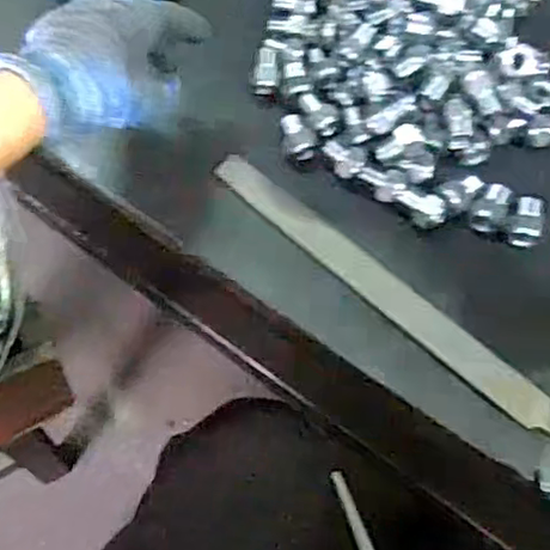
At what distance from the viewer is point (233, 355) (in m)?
0.968

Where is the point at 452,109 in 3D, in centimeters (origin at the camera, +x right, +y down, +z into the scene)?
(11.4, -11.0, 50.7)

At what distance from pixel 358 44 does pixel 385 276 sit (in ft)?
0.544

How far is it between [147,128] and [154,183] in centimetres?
3.9

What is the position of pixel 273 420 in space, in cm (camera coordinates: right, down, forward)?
(-0.5, 12.8, 65.3)

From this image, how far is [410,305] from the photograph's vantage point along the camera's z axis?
18.74 inches

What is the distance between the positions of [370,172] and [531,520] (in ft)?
0.940

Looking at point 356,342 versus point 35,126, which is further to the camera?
point 356,342

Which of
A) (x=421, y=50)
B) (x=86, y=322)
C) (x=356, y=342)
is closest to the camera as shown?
(x=356, y=342)

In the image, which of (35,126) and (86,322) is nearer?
(35,126)

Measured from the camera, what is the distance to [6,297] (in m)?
0.497

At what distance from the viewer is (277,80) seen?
524mm

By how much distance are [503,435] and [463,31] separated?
26.9 cm

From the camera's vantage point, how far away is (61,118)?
0.362m

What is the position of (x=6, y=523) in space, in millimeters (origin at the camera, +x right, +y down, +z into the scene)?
(-361, 333, 940)

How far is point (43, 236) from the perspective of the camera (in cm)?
98.2

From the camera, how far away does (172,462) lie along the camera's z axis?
2.080 ft

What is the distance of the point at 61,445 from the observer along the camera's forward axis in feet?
3.207

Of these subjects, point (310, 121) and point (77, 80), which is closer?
point (77, 80)

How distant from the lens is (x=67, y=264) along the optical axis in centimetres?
100.2

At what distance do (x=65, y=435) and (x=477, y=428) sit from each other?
2.222 ft

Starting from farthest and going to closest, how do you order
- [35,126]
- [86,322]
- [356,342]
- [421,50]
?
[86,322] > [421,50] > [356,342] > [35,126]
